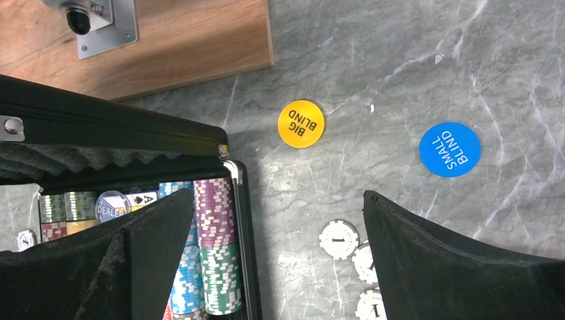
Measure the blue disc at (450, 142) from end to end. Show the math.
Physical span ≈ 5.0 cm
Edge pixels: (450, 122), (450, 177)
Apparent span = 177 − 122 = 55 px
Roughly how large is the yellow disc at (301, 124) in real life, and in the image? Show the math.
Physical span ≈ 5.0 cm
Edge pixels: (301, 100), (301, 147)
Apparent span = 147 − 100 = 47 px
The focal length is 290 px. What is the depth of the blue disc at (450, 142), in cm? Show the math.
Distance from the camera = focal length × physical span ÷ apparent span = 290 × 5.0 ÷ 55 = 26.4 cm
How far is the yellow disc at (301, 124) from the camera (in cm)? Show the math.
Distance from the camera = focal length × physical span ÷ apparent span = 290 × 5.0 ÷ 47 = 30.9 cm
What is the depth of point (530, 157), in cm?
24.6
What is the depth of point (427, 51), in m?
0.272
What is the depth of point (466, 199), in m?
0.261
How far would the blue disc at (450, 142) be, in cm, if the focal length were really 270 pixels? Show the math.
Distance from the camera = focal length × physical span ÷ apparent span = 270 × 5.0 ÷ 55 = 24.5 cm
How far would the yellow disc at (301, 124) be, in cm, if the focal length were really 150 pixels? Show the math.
Distance from the camera = focal length × physical span ÷ apparent span = 150 × 5.0 ÷ 47 = 16.0 cm
